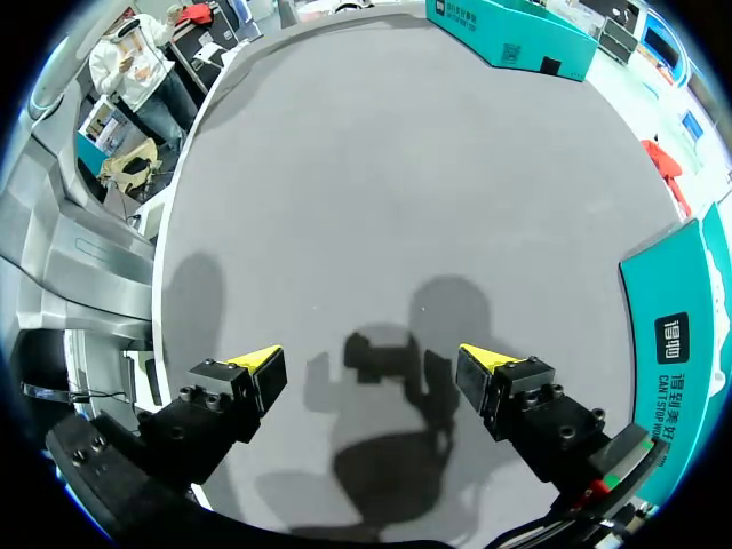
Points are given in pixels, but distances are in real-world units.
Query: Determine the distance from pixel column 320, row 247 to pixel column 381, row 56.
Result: 404 mm
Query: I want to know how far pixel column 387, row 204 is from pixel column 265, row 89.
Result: 386 mm
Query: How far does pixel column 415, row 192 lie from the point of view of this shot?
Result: 240 mm
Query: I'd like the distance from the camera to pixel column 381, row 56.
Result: 340 mm
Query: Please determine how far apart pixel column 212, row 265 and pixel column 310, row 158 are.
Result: 182 mm
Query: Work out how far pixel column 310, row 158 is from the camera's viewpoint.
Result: 276 mm
